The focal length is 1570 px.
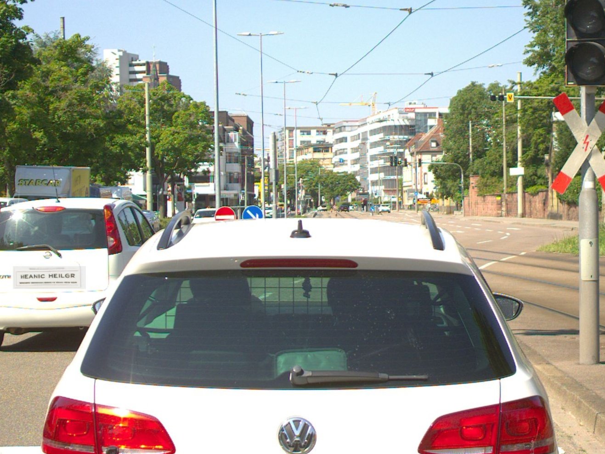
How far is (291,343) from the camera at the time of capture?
14.8ft

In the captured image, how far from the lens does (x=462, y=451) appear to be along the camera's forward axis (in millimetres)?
4533

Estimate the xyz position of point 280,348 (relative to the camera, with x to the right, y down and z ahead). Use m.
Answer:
(-0.06, 0.34, 4.47)

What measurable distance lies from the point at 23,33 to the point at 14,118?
9.78ft

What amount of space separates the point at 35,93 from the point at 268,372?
51179 millimetres

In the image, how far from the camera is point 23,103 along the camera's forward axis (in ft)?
178

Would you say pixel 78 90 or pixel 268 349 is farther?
pixel 78 90

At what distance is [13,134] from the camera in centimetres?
6270

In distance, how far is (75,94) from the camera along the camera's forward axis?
6553cm

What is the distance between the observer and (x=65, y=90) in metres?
72.1

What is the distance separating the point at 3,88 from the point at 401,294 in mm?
49933

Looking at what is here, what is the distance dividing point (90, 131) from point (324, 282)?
70421mm

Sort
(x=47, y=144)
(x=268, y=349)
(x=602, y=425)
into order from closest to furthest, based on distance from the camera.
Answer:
(x=268, y=349) < (x=602, y=425) < (x=47, y=144)

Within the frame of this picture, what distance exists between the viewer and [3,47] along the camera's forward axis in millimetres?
54425

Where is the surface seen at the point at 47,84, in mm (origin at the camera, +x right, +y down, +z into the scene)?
(-10257, -5675, 63596)

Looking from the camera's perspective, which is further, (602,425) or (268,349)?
(602,425)

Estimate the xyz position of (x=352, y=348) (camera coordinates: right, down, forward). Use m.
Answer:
(0.14, 0.35, 4.54)

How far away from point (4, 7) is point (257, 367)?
51.5 meters

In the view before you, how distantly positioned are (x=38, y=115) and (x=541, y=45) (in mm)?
20728

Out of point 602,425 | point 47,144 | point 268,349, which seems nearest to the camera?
point 268,349

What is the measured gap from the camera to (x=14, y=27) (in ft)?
182

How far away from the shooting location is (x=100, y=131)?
7408 cm
